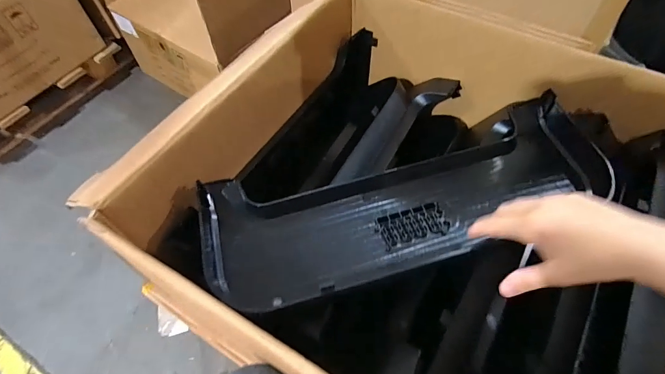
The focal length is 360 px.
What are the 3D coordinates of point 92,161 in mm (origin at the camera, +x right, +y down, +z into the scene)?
(-801, -83, 1212)

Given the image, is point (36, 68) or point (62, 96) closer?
point (36, 68)

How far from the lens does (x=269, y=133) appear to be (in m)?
0.611

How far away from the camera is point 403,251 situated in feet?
1.422

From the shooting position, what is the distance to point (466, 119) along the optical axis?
68.2cm

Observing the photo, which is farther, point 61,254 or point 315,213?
point 61,254

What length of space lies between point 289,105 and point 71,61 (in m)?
0.865

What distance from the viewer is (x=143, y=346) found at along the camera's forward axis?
813 mm

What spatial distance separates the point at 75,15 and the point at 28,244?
2.153ft

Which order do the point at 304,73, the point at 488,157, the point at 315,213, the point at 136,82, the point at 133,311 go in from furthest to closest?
the point at 136,82
the point at 133,311
the point at 304,73
the point at 488,157
the point at 315,213

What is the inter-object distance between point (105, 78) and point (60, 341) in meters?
0.803

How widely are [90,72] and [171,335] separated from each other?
0.859 meters

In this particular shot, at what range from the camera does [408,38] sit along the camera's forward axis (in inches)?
24.89

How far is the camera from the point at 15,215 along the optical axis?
104.2 cm

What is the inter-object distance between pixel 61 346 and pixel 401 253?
0.838 m

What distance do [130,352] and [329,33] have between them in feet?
2.596

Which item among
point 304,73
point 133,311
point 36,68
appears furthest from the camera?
point 36,68

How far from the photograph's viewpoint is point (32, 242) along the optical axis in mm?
1016

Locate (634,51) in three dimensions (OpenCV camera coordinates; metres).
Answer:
(0.944, -0.425, 1.138)

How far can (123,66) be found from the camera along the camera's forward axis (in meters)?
1.229

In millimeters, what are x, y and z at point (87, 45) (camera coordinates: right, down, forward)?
(-738, -427, 1096)

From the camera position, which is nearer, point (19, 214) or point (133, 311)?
point (133, 311)

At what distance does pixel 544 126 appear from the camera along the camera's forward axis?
1.700ft
